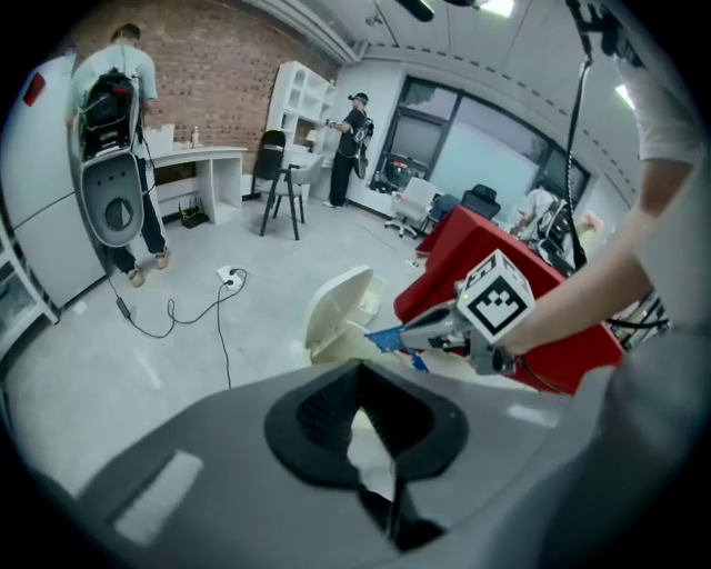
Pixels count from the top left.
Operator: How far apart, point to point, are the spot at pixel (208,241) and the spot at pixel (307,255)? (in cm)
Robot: 89.3
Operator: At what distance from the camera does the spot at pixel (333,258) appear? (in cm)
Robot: 147.6
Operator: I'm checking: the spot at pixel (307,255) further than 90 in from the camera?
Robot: no
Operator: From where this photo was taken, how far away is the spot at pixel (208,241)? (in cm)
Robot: 114.8
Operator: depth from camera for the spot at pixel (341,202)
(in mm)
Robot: 2559
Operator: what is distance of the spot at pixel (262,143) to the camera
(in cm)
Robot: 166.1
